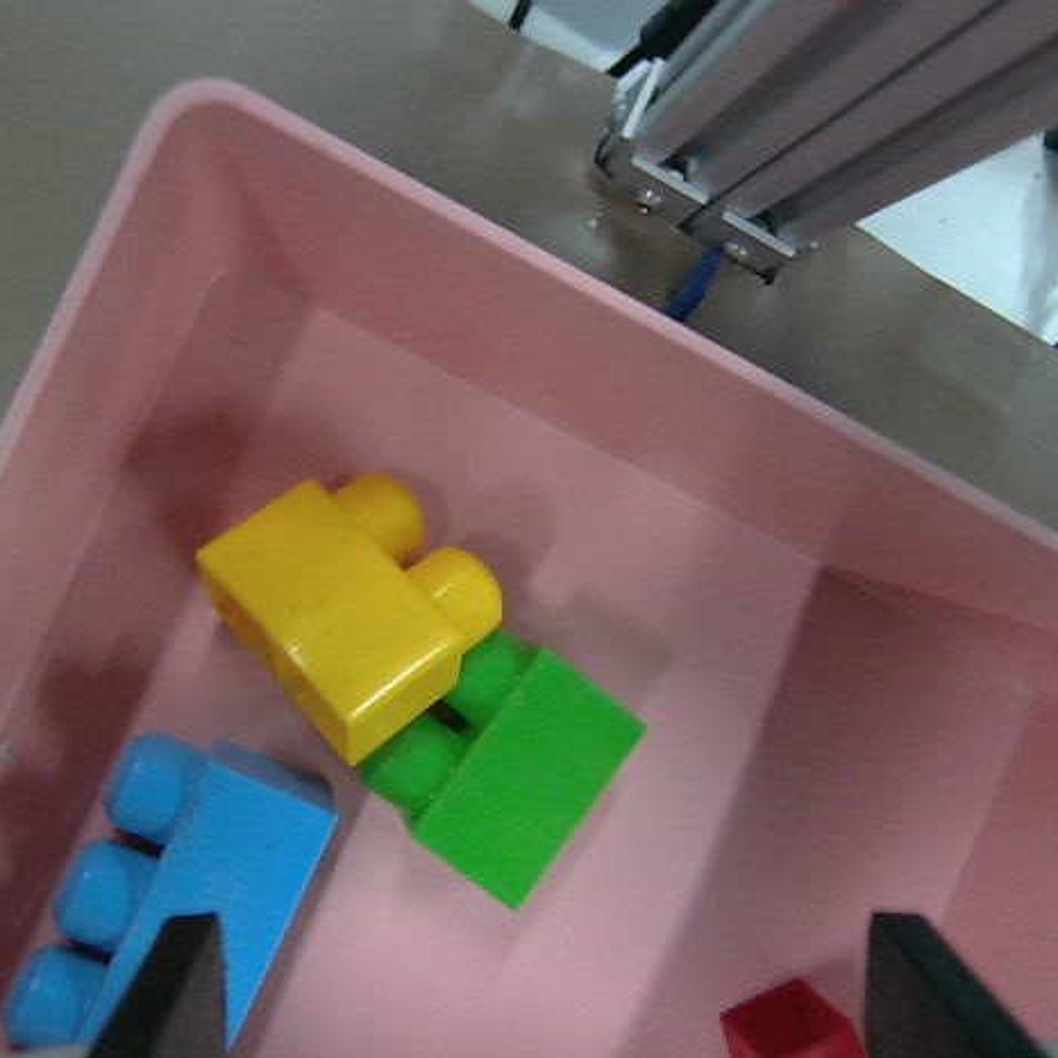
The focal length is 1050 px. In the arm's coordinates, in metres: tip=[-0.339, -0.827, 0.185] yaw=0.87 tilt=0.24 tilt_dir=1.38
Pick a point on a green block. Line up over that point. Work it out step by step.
Green block: pixel (498, 788)
Where the gripper would land: (416, 757)
Offset right in the picture ≈ 0.022 m
Offset up in the picture ≈ -0.009 m
Picture right, in the arm's axes = (cos(yaw), sin(yaw)) = (cos(0.87), sin(0.87)) = (0.645, 0.764)
Picture up, in the arm's axes = (-sin(yaw), cos(yaw)) = (-0.764, 0.645)
Move = offset right · picture right + offset up · picture up = 0.022 · (0.645, 0.764) + (-0.009) · (-0.764, 0.645) = (0.021, 0.011) m
Goal = tip + move = (-0.339, -0.827) + (0.021, 0.011) = (-0.318, -0.816) m
Distance to move = √(0.021² + 0.011²) = 0.024 m
Lined up already (within 0.02 m)? 0.024 ≥ 0.02, so no
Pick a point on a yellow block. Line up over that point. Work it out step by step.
Yellow block: pixel (366, 636)
Where the gripper would land: (416, 757)
Offset right in the picture ≈ -0.016 m
Offset up in the picture ≈ 0.036 m
Picture right, in the arm's axes = (cos(yaw), sin(yaw)) = (cos(0.87), sin(0.87)) = (0.645, 0.764)
Picture up, in the arm's axes = (-sin(yaw), cos(yaw)) = (-0.764, 0.645)
Move = offset right · picture right + offset up · picture up = -0.016 · (0.645, 0.764) + 0.036 · (-0.764, 0.645) = (-0.038, 0.011) m
Goal = tip + move = (-0.339, -0.827) + (-0.038, 0.011) = (-0.377, -0.816) m
Distance to move = √((-0.038)² + 0.011²) = 0.040 m
Lined up already (within 0.02 m)? 0.040 ≥ 0.02, so no
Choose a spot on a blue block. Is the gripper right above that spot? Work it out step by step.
Blue block: pixel (241, 827)
Where the gripper would land: (416, 757)
Offset right in the picture ≈ -0.048 m
Offset up in the picture ≈ -0.016 m
Picture right, in the arm's axes = (cos(yaw), sin(yaw)) = (cos(0.87), sin(0.87)) = (0.645, 0.764)
Picture up, in the arm's axes = (-sin(yaw), cos(yaw)) = (-0.764, 0.645)
Move = offset right · picture right + offset up · picture up = -0.048 · (0.645, 0.764) + (-0.016) · (-0.764, 0.645) = (-0.019, -0.047) m
Goal = tip + move = (-0.339, -0.827) + (-0.019, -0.047) = (-0.358, -0.874) m
Distance to move = √((-0.019)² + (-0.047)²) = 0.051 m
Lined up (within 0.02 m)? 0.051 ≥ 0.02, so no
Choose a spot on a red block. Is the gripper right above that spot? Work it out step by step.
Red block: pixel (791, 1043)
Where the gripper would land: (416, 757)
Offset right in the picture ≈ 0.118 m
Offset up in the picture ≈ -0.099 m
Picture right, in the arm's axes = (cos(yaw), sin(yaw)) = (cos(0.87), sin(0.87)) = (0.645, 0.764)
Picture up, in the arm's axes = (-sin(yaw), cos(yaw)) = (-0.764, 0.645)
Move = offset right · picture right + offset up · picture up = 0.118 · (0.645, 0.764) + (-0.099) · (-0.764, 0.645) = (0.152, 0.026) m
Goal = tip + move = (-0.339, -0.827) + (0.152, 0.026) = (-0.187, -0.801) m
Distance to move = √(0.152² + 0.026²) = 0.154 m
Lined up (within 0.02 m)? 0.154 ≥ 0.02, so no
